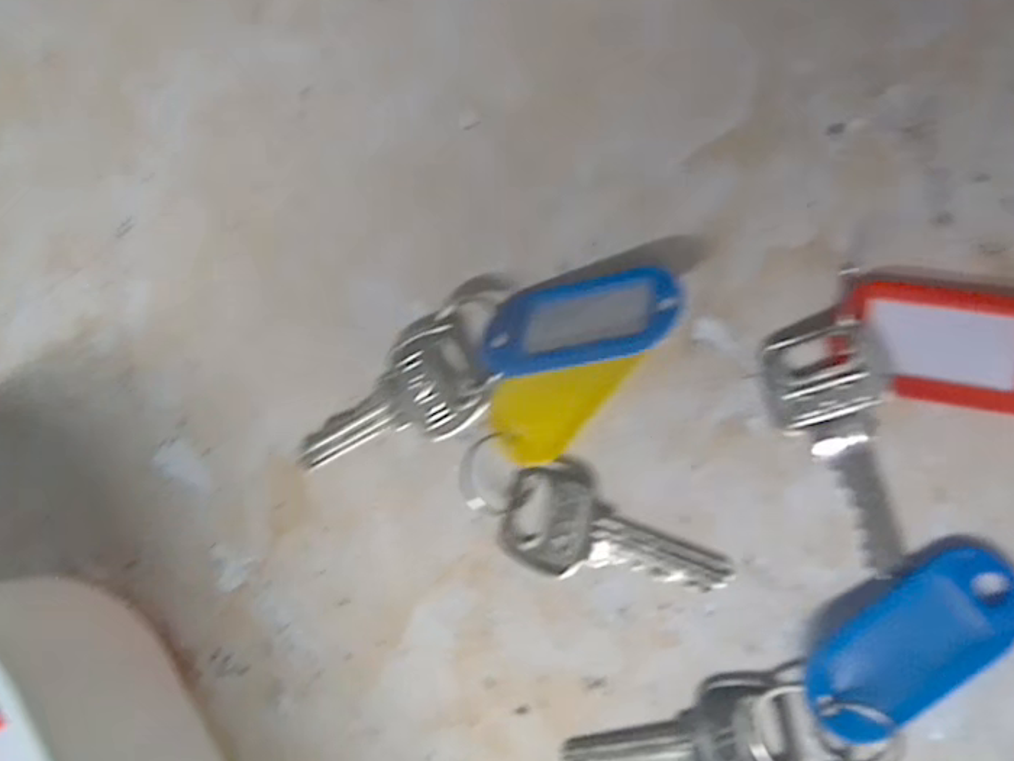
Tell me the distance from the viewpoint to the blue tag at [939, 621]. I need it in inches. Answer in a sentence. The blue tag at [939, 621] lies at roughly 7.8 in from the camera.
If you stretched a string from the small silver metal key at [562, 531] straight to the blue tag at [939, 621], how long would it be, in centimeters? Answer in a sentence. Going straight from the small silver metal key at [562, 531] to the blue tag at [939, 621] covers 7.9 cm.
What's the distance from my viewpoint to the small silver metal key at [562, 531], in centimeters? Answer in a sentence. The range from the camera to the small silver metal key at [562, 531] is 22.6 cm.
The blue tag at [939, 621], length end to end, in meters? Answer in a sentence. The physical length of the blue tag at [939, 621] comes to roughly 0.048 m.
